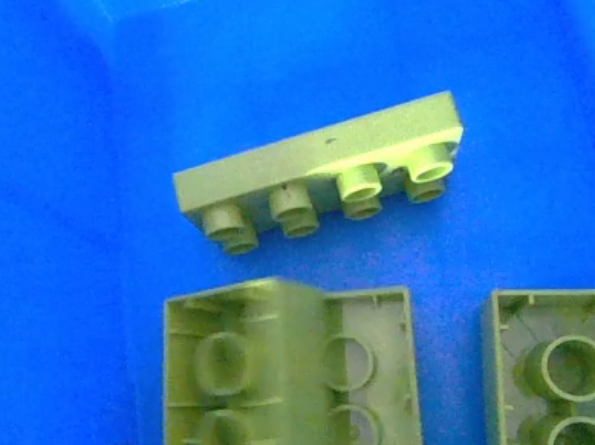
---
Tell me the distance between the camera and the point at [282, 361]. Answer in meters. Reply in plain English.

I'd say 0.12m.

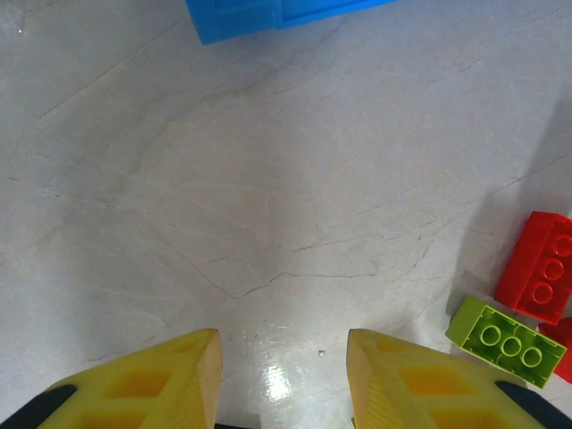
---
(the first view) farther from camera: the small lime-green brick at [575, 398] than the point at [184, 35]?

no

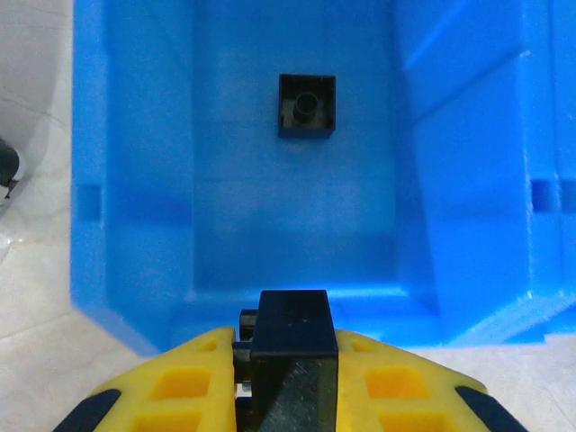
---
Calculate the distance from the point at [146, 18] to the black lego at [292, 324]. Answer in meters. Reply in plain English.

~0.14m

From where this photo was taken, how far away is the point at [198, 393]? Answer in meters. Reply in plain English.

Roughly 0.07m.

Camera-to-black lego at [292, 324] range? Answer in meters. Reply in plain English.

Maybe 0.08m.

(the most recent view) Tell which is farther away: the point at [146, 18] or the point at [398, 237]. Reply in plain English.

That would be the point at [398, 237].

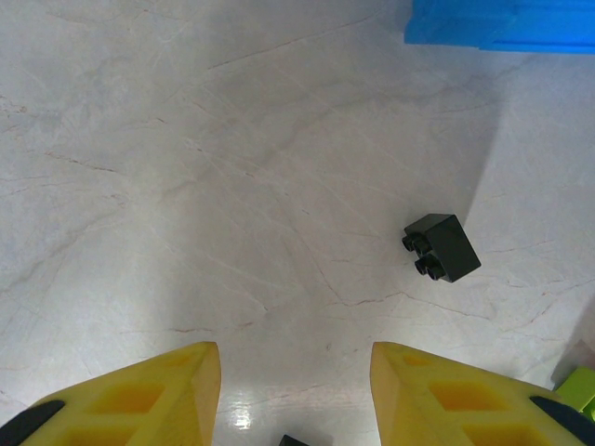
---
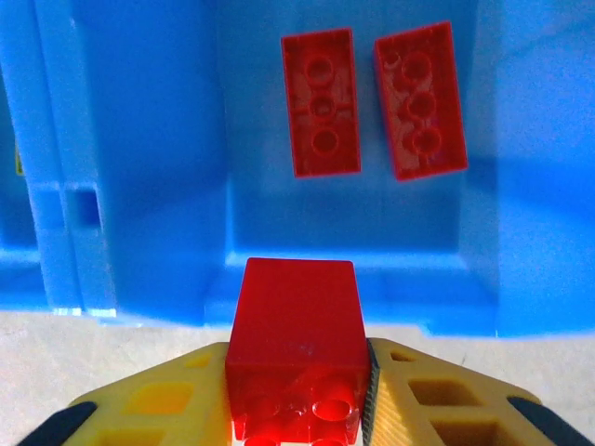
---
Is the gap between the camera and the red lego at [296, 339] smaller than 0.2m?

yes

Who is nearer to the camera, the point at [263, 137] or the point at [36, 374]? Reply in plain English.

That's the point at [263, 137].

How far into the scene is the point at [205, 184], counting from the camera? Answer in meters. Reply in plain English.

It's roughly 0.17m from the lens.

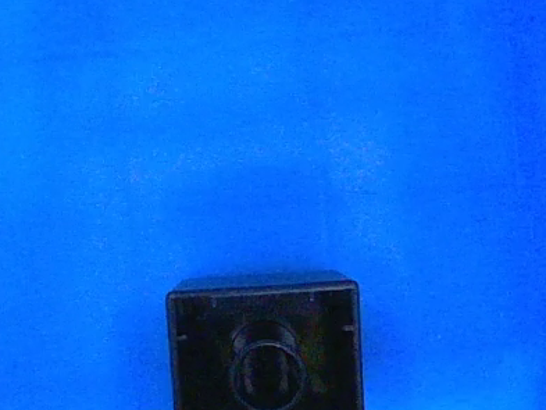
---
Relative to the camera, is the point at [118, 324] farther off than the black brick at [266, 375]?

yes

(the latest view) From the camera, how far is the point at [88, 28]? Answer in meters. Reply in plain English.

The depth is 0.11m.

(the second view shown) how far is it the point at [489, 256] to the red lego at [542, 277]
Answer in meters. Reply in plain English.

They're about 0.03m apart.

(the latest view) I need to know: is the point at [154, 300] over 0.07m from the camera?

yes

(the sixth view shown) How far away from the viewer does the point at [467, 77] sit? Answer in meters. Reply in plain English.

I'd say 0.11m.

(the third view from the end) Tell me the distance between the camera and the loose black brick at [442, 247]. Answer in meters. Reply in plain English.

Roughly 0.19m.

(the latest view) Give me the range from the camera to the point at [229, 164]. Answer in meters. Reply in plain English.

Close to 0.11m.

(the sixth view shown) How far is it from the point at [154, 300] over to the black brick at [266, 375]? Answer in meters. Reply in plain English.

Straight line: 0.03m.

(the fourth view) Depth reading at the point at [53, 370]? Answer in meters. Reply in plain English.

Close to 0.21m.

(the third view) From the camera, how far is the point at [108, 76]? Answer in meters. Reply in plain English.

0.11m from the camera.

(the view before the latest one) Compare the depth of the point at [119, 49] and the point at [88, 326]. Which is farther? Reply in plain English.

The point at [88, 326] is farther.

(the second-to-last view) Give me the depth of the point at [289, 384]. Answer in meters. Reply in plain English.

0.08m.

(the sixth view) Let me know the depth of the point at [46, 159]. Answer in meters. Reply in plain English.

0.11m, roughly.

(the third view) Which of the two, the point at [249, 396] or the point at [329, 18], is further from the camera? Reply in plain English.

That's the point at [329, 18].

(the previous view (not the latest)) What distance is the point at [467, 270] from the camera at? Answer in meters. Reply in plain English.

I'd estimate 0.18m.

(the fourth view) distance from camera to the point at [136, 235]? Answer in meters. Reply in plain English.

Looks like 0.21m.

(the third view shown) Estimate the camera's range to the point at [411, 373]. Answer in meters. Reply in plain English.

The camera is 0.07m from the point at [411, 373].

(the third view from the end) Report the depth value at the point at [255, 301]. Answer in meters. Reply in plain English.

The depth is 0.22m.

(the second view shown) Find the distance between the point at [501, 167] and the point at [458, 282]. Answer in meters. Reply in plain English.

The distance is about 0.08m.

